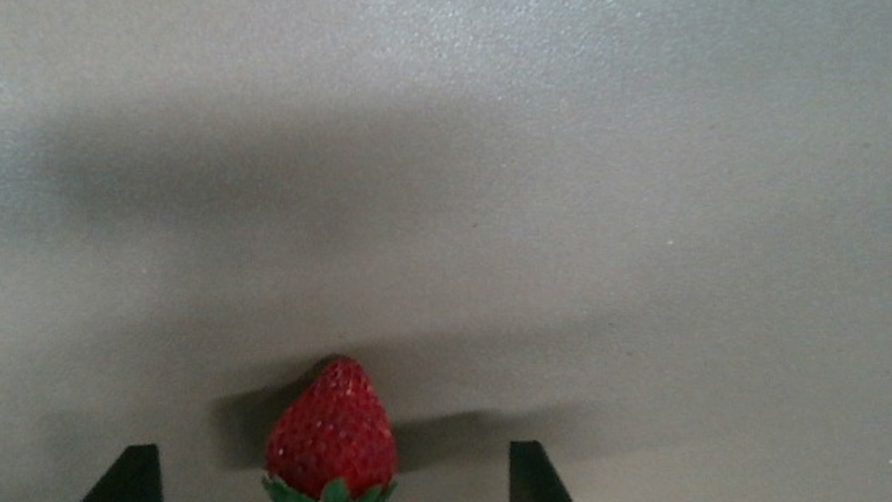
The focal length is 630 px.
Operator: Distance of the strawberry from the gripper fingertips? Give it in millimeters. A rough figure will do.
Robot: approx. 30 mm
